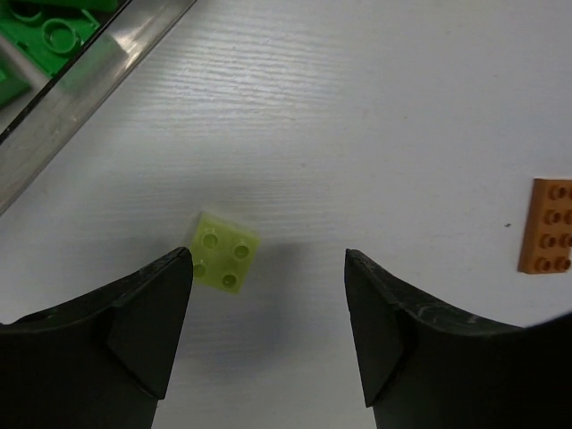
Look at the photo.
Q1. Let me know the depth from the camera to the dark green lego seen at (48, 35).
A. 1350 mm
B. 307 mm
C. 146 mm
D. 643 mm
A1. C

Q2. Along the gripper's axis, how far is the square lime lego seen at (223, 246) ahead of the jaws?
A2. 17 mm.

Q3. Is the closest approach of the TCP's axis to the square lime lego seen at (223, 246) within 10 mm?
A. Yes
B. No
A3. B

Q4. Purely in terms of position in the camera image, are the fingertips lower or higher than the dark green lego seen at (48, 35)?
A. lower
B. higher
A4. A

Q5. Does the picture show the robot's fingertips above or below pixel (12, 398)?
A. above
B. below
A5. A

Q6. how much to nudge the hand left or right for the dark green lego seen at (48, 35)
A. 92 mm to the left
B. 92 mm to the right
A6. A

